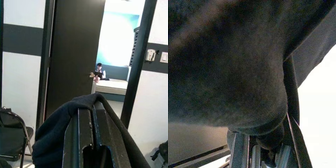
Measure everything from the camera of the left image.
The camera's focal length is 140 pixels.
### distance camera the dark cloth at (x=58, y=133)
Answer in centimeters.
approximately 10.3 centimetres

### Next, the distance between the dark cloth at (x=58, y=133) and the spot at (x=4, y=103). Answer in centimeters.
approximately 113.5 centimetres

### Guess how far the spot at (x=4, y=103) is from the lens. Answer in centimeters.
approximately 106.2 centimetres

